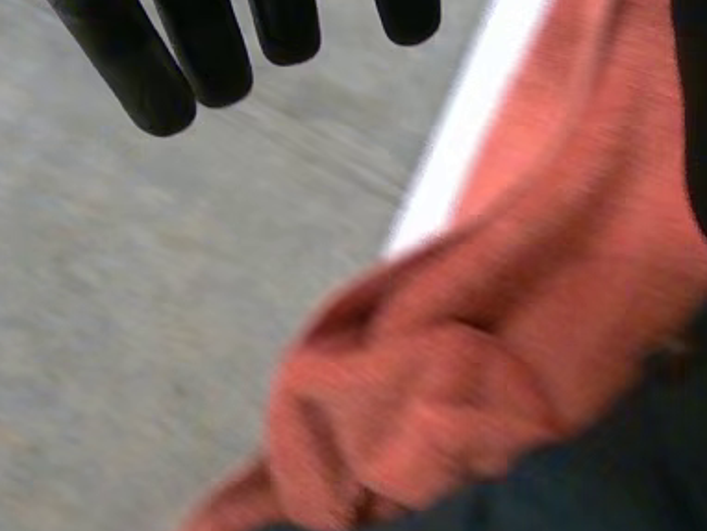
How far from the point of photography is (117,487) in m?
0.526

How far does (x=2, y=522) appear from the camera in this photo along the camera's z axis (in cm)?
49.9

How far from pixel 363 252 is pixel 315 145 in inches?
3.74

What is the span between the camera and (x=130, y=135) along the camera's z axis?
52.6cm

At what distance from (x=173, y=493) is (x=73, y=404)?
9.6 centimetres

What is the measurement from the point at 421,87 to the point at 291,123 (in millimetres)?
122

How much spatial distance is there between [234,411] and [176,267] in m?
0.116

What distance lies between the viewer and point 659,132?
246 mm

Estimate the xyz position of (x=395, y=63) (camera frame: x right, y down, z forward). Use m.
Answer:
(0.036, -0.171, 0.606)

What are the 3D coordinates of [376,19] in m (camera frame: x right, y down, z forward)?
(0.020, -0.207, 0.598)

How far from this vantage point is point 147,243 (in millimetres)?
531

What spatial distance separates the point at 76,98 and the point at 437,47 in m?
0.297

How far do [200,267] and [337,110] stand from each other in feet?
0.548

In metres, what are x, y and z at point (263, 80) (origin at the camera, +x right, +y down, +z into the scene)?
(-0.070, -0.145, 0.563)

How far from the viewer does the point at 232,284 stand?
1.822 feet

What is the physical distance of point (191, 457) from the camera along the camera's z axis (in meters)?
0.545

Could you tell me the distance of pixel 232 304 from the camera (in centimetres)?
55.6

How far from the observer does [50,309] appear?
50.8 cm
